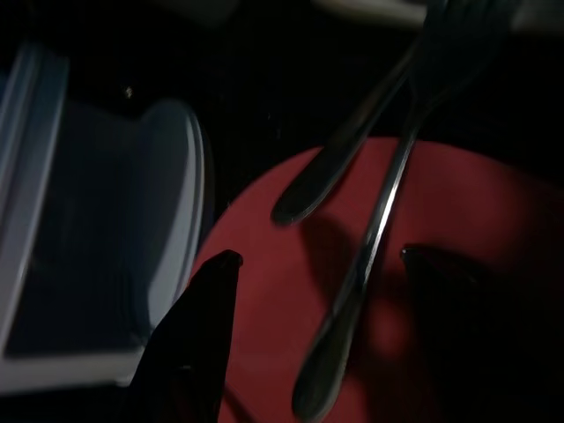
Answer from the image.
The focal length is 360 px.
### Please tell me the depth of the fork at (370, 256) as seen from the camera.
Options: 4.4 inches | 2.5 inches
4.4 inches

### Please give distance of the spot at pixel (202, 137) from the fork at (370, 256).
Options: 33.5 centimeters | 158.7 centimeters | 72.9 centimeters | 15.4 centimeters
15.4 centimeters

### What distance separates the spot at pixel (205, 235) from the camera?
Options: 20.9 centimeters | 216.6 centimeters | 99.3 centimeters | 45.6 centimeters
20.9 centimeters

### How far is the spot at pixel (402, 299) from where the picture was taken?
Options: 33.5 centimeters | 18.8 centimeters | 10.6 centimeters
10.6 centimeters

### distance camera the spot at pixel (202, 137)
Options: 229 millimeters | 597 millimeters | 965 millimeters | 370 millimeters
229 millimeters

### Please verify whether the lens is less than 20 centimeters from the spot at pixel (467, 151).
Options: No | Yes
Yes

